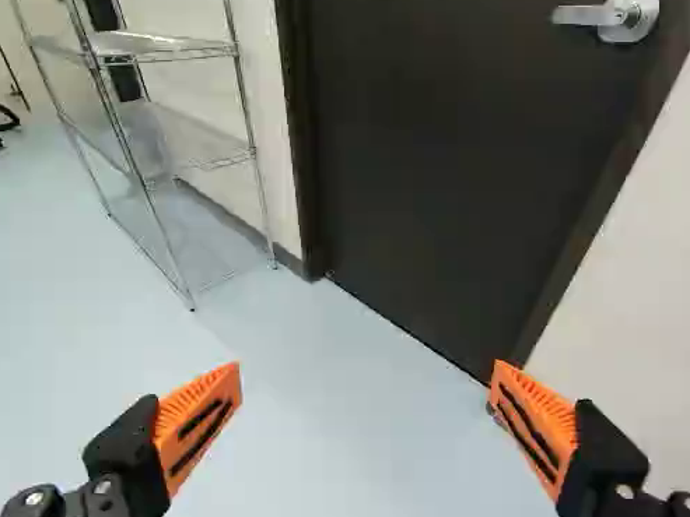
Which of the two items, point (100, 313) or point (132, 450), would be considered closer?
point (132, 450)

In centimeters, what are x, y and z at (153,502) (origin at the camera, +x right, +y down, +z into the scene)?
(-6.7, 8.6, 10.9)

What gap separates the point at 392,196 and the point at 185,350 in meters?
0.946

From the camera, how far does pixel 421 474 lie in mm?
880

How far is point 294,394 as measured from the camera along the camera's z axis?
3.595 feet

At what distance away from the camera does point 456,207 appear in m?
0.895

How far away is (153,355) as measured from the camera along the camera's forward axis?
48.58 inches

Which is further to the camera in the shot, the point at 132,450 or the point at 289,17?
the point at 289,17

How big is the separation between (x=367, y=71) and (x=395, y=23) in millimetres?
133

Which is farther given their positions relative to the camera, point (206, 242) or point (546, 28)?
point (206, 242)

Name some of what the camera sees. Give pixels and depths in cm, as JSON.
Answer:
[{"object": "dark door", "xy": [444, 127], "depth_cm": 83.5}, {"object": "pale blue floor", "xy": [361, 506], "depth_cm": 81.8}]

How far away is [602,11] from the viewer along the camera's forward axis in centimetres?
53.6

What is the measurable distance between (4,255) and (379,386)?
81.31 inches

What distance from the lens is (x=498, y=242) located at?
84.3 cm

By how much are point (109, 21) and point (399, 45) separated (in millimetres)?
2038

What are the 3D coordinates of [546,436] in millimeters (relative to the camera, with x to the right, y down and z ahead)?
(79, 70, 120)

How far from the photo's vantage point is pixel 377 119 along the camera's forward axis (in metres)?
0.975

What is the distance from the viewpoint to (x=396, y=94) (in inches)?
35.23
